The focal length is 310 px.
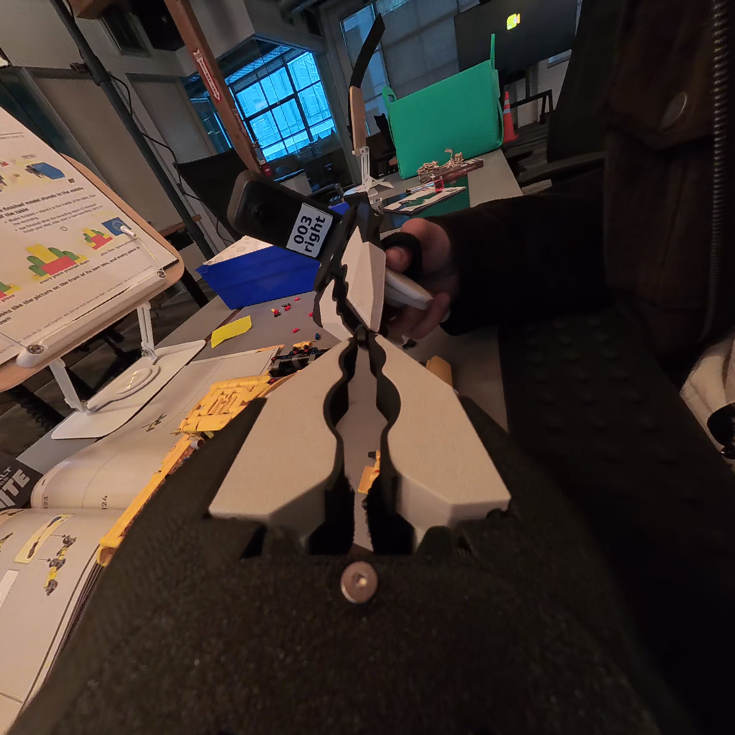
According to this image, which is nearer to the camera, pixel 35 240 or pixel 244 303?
pixel 35 240

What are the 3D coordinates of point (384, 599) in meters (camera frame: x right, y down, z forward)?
(0.003, 0.036, 0.048)

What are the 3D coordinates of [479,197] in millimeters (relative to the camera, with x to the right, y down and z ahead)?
(267, -404, 734)

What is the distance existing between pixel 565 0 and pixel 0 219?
622.0 cm

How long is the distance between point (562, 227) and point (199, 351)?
0.552 meters

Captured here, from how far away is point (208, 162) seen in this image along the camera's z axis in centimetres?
132.9

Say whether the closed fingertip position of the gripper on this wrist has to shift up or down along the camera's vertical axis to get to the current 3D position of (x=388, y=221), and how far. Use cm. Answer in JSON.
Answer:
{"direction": "up", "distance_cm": 39.0}

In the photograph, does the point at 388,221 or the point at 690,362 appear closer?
the point at 690,362

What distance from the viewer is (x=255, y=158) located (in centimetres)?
383.4

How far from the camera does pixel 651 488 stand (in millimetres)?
154

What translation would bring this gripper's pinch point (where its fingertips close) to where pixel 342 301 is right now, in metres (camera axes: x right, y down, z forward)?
(-0.016, -0.028, 0.043)

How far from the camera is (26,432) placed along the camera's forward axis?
2.271 meters

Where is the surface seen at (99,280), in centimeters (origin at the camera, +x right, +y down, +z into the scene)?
(-36.8, -12.0, 42.3)

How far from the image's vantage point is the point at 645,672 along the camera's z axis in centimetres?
4.4

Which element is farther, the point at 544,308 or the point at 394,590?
the point at 544,308

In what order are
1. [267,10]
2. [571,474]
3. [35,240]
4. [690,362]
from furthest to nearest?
1. [267,10]
2. [35,240]
3. [690,362]
4. [571,474]

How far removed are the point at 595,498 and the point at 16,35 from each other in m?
5.412

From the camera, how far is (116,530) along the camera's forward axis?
0.699ft

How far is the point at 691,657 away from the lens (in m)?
0.111

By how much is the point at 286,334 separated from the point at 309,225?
248 mm

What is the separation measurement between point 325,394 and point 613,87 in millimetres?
273

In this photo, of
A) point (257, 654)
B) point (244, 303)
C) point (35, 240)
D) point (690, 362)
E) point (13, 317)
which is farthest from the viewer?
point (244, 303)

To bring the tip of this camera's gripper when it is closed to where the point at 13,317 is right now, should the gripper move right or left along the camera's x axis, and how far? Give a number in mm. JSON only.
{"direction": "left", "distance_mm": 399}

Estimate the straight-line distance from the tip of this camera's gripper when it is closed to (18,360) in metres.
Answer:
0.422

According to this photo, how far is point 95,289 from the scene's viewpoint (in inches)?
16.36

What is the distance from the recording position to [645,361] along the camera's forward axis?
0.212m
